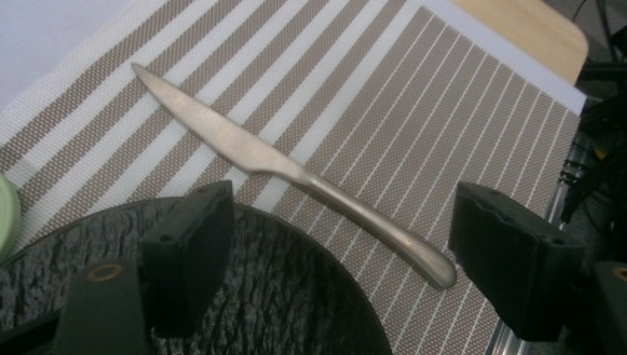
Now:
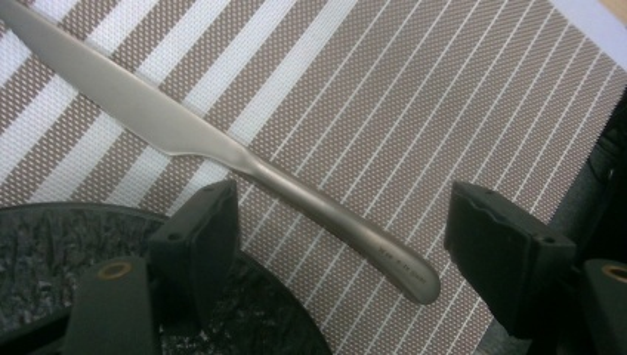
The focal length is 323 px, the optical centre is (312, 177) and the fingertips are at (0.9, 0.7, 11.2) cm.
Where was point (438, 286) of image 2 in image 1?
[455, 275]
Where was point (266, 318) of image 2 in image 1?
[327, 289]
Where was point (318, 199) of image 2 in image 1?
[356, 205]
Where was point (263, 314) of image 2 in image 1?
[325, 285]
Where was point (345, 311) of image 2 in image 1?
[382, 295]
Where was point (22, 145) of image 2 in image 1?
[149, 166]
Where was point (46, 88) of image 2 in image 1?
[166, 128]
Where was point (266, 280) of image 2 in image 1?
[326, 256]
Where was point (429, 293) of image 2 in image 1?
[448, 279]
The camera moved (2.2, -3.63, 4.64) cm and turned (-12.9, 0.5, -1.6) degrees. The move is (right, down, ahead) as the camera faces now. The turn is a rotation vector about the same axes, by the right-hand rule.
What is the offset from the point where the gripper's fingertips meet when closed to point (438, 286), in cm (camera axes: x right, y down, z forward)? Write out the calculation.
Same point in image 1: (455, 275)
Lens distortion: small
Corrected for the turn = (455, 275) rotated by (12.9, -0.5, 1.6) degrees = (444, 203)
Parallax in y = 203 - 286 = -83 px
Pixels from centre = 203 - 177 = 26 px
Depth = (focal length * move down - pixels from centre * move ahead) / parallax = (323 * (-3.63) - 26 * 4.64) / (-83) = (-1172.49 - 120.64) / (-83) = -1293.13 / (-83) = 15.6 cm
Right of the camera = (x - centre x) * depth / focal length = (438 - 312) * 15.6 / 323 = 6.1 cm
Down from the camera = (y - centre y) * depth / focal length = (286 - 177) * 15.6 / 323 = 5.3 cm
Offset = (right, down, depth) - fingertips = (6.1, 5.3, 15.6) - (0.9, 0.7, 11.2) = (5.2, 4.6, 4.4) cm
Between the fingers? no
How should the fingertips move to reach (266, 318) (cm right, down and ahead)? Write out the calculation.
Same point in image 1: (327, 289)
Lens distortion: small
Corrected for the turn = (327, 289) rotated by (12.9, -0.5, 1.6) degrees = (321, 213)
Parallax in y = 213 - 318 = -105 px
Pixels from centre = 213 - 177 = 36 px
Depth = (focal length * move down - pixels from centre * move ahead) / parallax = (323 * (-3.63) - 36 * 4.64) / (-105) = (-1172.49 - 167.04) / (-105) = -1339.53 / (-105) = 12.8 cm
Right of the camera = (x - centre x) * depth / focal length = (266 - 312) * 12.8 / 323 = -1.8 cm
Down from the camera = (y - centre y) * depth / focal length = (318 - 177) * 12.8 / 323 = 5.6 cm
Offset = (right, down, depth) - fingertips = (-1.8, 5.6, 12.8) - (0.9, 0.7, 11.2) = (-2.7, 4.9, 1.6) cm
Between the fingers? no
